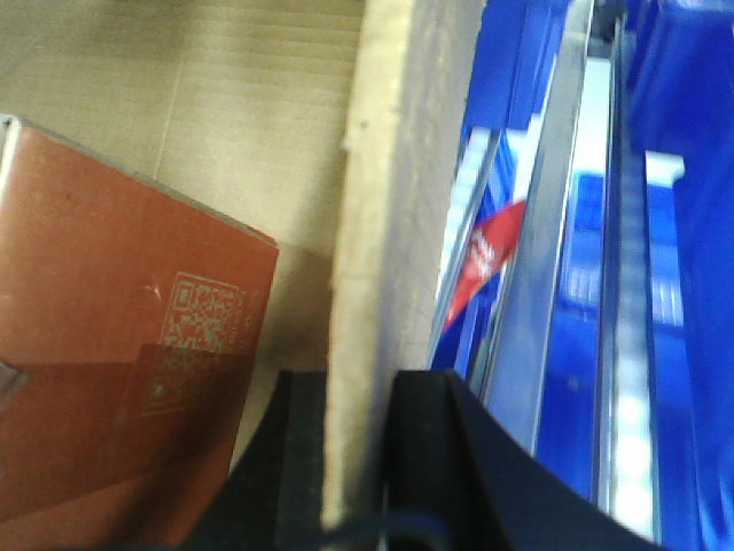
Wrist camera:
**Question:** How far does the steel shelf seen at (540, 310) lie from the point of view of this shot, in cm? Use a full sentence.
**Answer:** The steel shelf seen at (540, 310) has a depth from the camera of 41.4 cm.

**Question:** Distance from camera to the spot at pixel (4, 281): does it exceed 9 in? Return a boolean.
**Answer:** False

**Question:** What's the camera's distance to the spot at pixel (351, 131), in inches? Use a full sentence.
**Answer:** The camera sees the spot at pixel (351, 131) at a depth of 3.0 in.

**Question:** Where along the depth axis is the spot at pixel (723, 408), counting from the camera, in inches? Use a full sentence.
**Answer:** The spot at pixel (723, 408) sits 14.3 in from the camera.

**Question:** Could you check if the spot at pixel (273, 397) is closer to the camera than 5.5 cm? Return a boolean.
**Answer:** False

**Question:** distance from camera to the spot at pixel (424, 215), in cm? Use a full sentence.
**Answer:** The depth of the spot at pixel (424, 215) is 12.7 cm.

